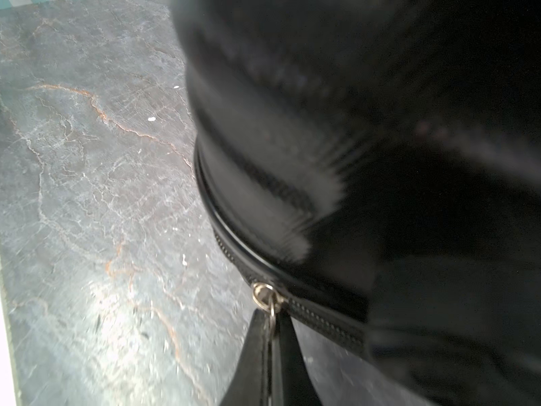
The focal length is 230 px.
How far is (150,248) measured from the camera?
0.195 m

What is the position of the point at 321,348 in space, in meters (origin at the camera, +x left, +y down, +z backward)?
(-0.037, 0.099, -0.169)

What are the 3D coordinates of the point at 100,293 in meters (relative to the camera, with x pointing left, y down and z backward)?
(0.131, 0.065, -0.176)

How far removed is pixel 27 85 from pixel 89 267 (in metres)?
0.258

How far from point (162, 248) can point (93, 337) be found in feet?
0.230

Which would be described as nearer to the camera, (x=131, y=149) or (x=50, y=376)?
(x=50, y=376)

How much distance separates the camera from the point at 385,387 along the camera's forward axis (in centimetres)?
16.1

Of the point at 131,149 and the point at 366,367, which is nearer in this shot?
the point at 366,367

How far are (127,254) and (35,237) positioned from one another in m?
0.079

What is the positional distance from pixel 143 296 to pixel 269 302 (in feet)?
0.431

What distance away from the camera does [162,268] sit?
18.8 cm

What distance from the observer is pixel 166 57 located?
330mm

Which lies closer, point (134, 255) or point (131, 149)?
point (134, 255)

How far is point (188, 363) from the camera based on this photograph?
15.9cm

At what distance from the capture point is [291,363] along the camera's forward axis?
0.069 metres

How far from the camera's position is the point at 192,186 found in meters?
0.228

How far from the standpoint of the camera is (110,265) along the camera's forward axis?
18.6 cm
